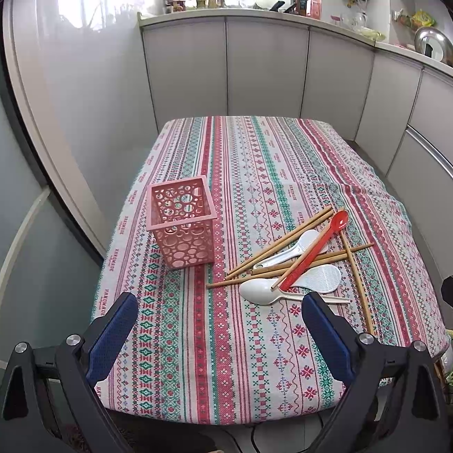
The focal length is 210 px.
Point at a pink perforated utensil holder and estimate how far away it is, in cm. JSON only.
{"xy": [179, 208], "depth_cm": 29.9}
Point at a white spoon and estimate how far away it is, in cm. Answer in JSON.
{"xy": [307, 236], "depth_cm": 32.5}
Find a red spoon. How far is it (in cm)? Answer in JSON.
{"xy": [338, 222], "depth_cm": 32.6}
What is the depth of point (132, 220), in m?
0.358
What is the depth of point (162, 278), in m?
0.293
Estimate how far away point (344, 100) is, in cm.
88.0
